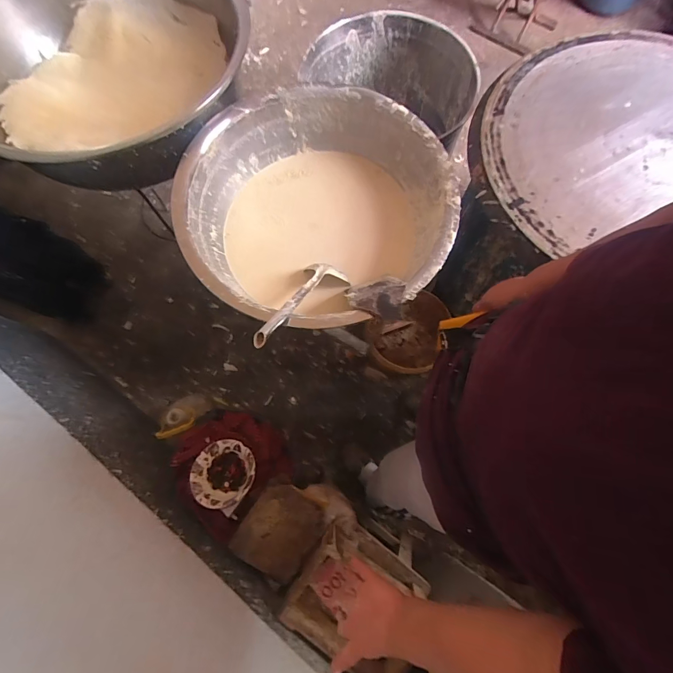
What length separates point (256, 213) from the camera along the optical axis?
0.894 m

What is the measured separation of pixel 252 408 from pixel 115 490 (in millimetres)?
602

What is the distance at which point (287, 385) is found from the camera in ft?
4.262

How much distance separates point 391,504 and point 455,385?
0.493 meters

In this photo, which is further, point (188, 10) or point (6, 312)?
point (6, 312)

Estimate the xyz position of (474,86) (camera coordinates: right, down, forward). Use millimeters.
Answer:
(410, -746, 1097)

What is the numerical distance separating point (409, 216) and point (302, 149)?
0.313 metres

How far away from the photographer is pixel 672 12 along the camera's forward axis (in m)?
1.825

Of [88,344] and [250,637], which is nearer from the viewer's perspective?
[250,637]

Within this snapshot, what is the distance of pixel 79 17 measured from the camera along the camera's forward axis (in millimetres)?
959

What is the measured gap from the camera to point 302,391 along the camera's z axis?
4.248ft

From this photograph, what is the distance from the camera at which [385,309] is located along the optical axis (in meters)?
0.635

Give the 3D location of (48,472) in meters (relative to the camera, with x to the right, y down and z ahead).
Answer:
(-0.475, 0.224, 0.606)

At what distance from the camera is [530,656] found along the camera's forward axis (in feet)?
0.911

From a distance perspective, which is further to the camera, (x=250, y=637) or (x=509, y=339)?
(x=250, y=637)

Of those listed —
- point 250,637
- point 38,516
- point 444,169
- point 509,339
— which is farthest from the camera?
point 444,169

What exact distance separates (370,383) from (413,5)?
2.021 metres

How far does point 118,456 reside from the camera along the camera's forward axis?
0.823 m

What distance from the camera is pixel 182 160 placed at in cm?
74.5

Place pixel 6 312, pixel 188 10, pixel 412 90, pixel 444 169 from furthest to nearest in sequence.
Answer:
pixel 412 90
pixel 6 312
pixel 188 10
pixel 444 169

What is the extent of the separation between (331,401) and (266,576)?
0.609 meters

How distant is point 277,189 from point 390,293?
45.2 cm

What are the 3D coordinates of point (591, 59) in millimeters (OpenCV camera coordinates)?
(526, -573, 759)
